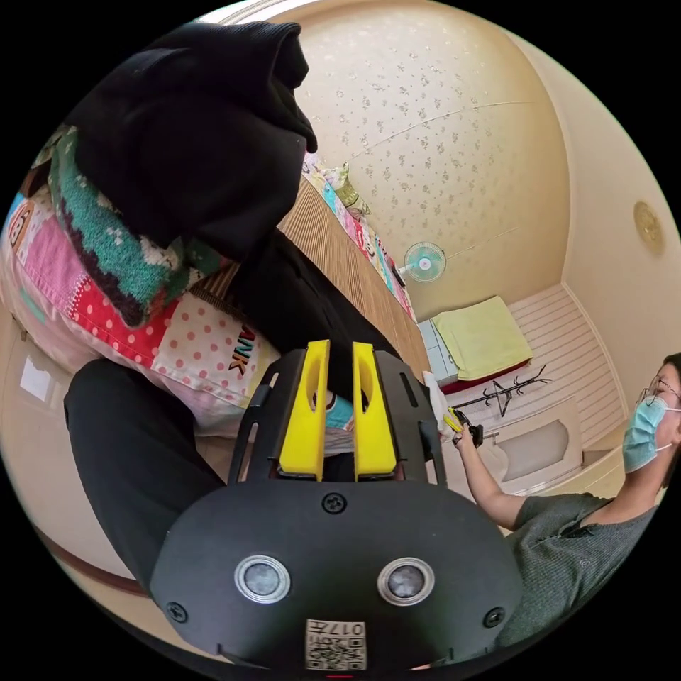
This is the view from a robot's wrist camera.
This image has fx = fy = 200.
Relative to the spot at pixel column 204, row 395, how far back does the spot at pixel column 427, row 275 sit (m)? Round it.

1.5m

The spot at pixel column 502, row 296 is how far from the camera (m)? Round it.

2.4m

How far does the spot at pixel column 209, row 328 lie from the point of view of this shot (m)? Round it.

0.2m

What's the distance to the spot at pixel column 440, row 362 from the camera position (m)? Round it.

2.4m

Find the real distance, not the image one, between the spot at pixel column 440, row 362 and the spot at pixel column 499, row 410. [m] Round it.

1.0m

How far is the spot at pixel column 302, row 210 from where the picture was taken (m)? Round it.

0.6m

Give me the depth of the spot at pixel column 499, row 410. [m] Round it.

2.0m

